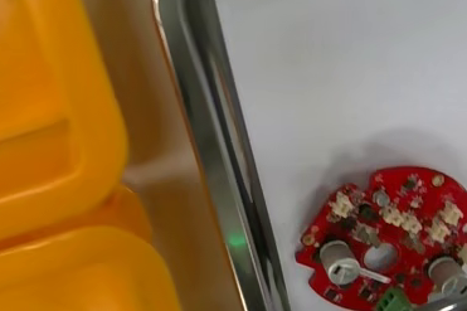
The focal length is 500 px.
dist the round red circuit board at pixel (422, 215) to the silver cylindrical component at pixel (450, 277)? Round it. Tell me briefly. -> That's roughly 4 centimeters.
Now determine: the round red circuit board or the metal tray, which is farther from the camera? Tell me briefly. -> The round red circuit board is the more distant one.
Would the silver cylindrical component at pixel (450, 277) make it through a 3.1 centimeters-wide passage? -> yes
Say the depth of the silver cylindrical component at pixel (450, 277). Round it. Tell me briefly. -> The camera is 25 centimeters from the silver cylindrical component at pixel (450, 277).
